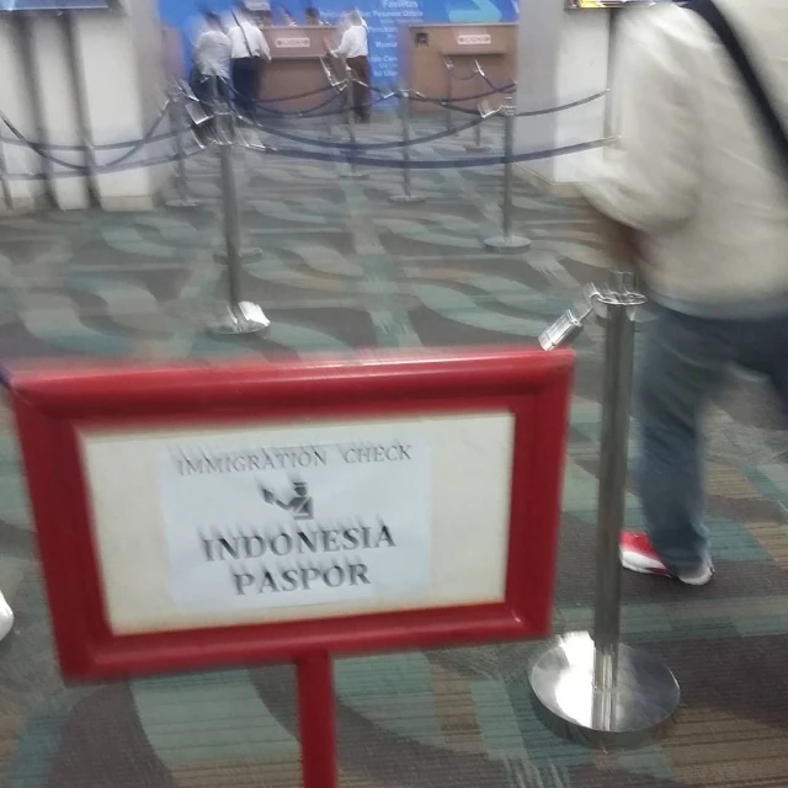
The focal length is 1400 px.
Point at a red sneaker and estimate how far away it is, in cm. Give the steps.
Pixel: (653, 562)
Endpoints: (621, 547), (708, 580)
Size in the image = sqrt((708 - 621)^2 + (580 - 547)^2) = 93 px
Physical size ≈ 21.0 cm
Depth = focal length * physical size / size in the image = 1400 * 21.0 / 93 = 316.1 cm
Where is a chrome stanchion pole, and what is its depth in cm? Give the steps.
Pixel: (597, 660)
Endpoints: (605, 745), (616, 272)
Size in the image = sqrt((616 - 605)^2 + (745 - 272)^2) = 473 px
Physical size ≈ 91.0 cm
Depth = focal length * physical size / size in the image = 1400 * 91.0 / 473 = 269.3 cm
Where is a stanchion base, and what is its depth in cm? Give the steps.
Pixel: (600, 708)
Endpoints: (531, 677), (675, 711)
Size in the image = sqrt((675 - 531)^2 + (711 - 677)^2) = 148 px
Physical size ≈ 28.8 cm
Depth = focal length * physical size / size in the image = 1400 * 28.8 / 148 = 272.4 cm
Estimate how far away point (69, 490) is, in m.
1.844
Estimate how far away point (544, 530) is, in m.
1.936
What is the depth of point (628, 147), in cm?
239.7
